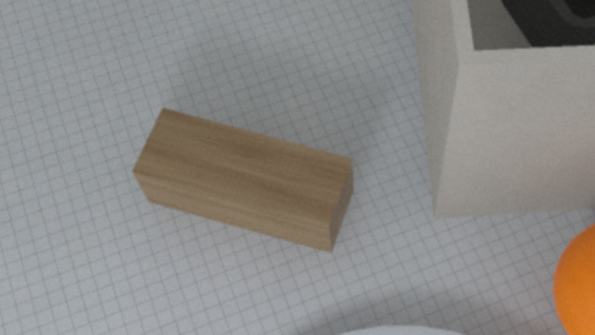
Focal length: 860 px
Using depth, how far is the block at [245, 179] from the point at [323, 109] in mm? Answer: 94 mm
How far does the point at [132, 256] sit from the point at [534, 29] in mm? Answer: 275 mm
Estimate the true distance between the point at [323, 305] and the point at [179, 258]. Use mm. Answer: 92 mm
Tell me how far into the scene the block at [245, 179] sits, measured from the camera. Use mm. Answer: 504 mm
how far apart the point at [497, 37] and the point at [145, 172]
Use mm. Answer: 253 mm
